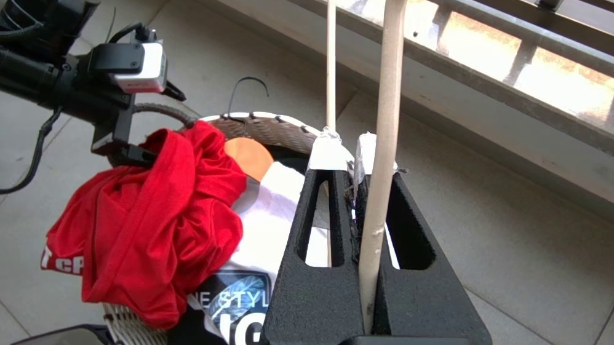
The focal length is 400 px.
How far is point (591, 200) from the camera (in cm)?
67.2
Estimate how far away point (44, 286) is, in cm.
88.3
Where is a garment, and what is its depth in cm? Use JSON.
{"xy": [145, 233], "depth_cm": 38.7}
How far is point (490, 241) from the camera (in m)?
0.73
